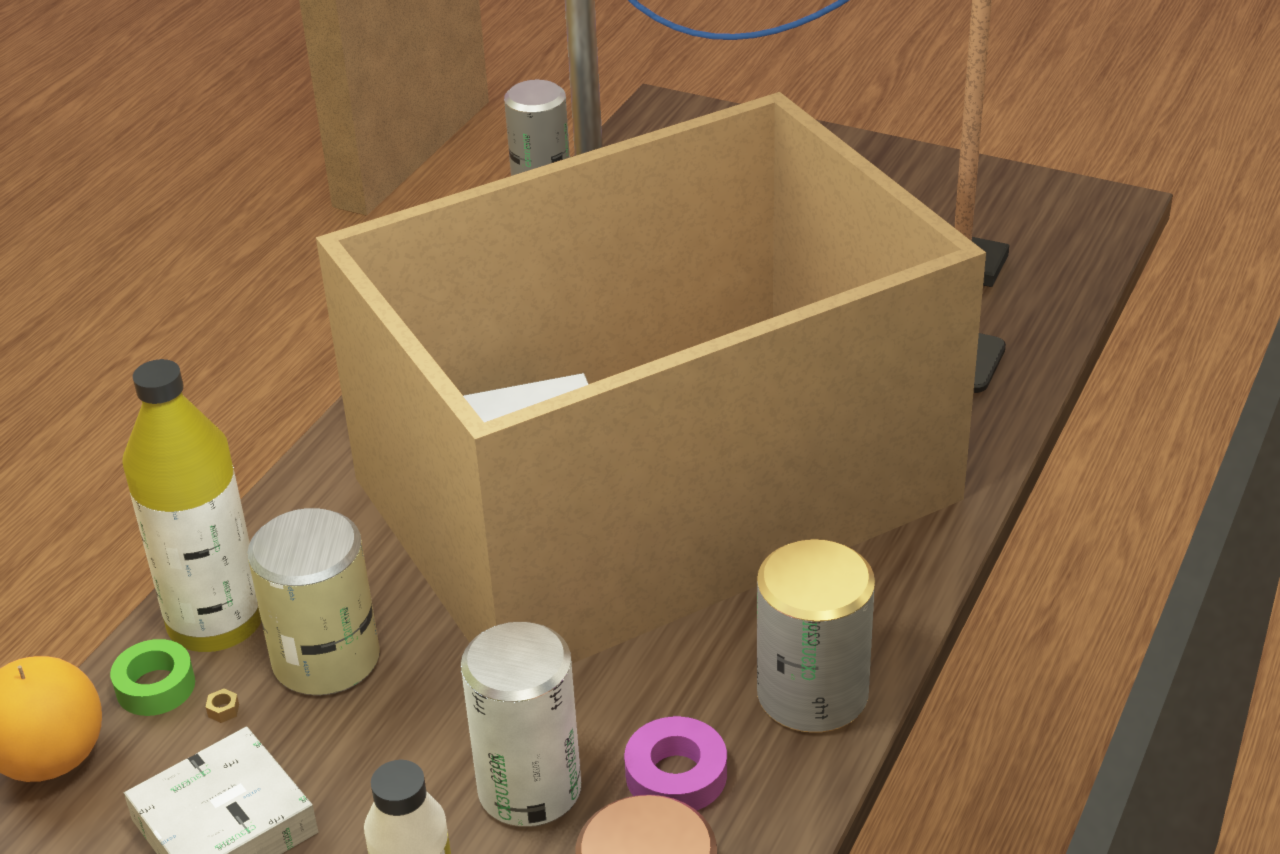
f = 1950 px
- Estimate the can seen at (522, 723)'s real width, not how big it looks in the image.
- 0.2 feet
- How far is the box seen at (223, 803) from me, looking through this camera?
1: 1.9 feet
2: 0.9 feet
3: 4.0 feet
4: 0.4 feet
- 3
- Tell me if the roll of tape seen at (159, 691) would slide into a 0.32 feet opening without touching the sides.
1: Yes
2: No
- 1
